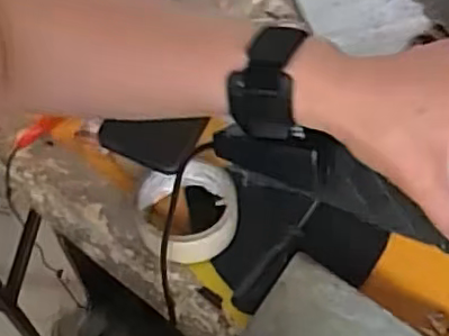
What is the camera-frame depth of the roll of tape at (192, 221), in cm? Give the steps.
Edges: (190, 161), (190, 267)
Actual size across the line of sight ≈ 9.2 cm
Apparent size = 267 - 161 = 106 px
Focal length ≈ 680 px
Depth = focal length · actual size / apparent size = 680 · 9.2 / 106 = 59.0 cm
